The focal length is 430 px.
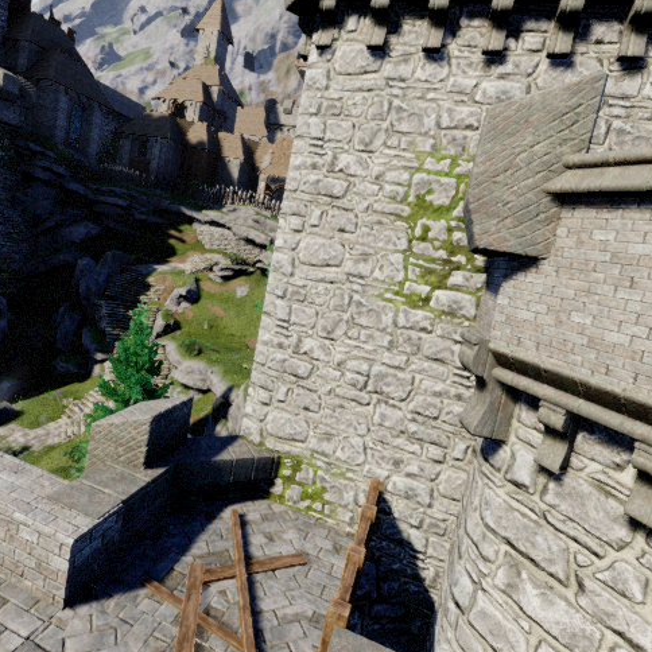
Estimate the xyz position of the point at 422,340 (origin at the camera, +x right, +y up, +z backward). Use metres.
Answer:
(1.75, -0.22, -8.10)

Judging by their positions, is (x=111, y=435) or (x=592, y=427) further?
(x=111, y=435)

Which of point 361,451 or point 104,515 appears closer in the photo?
point 104,515

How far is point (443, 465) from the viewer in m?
8.30

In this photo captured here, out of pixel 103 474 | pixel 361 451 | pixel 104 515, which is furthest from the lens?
pixel 361 451

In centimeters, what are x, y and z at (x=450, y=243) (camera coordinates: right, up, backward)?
(220, 151, -776)

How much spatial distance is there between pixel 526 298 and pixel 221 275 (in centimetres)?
3165

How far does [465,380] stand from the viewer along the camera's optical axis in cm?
801

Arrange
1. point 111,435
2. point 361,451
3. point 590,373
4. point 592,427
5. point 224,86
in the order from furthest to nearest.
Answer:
point 224,86
point 361,451
point 111,435
point 592,427
point 590,373

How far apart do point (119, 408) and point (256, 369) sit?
11822mm

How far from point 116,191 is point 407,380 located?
3916 cm

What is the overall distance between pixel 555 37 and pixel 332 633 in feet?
29.9

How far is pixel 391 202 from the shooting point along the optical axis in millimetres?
7920

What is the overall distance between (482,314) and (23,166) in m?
39.4

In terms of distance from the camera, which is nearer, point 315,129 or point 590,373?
point 590,373

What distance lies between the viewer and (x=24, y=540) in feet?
19.3

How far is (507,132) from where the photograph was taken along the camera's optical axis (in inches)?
215

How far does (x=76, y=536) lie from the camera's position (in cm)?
574

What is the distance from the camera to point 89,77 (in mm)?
37650

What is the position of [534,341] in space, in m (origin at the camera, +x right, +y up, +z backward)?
(2.61, -0.17, -5.65)

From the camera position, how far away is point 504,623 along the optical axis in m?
6.35

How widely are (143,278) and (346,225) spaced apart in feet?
104

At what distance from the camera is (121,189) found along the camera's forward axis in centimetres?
3873
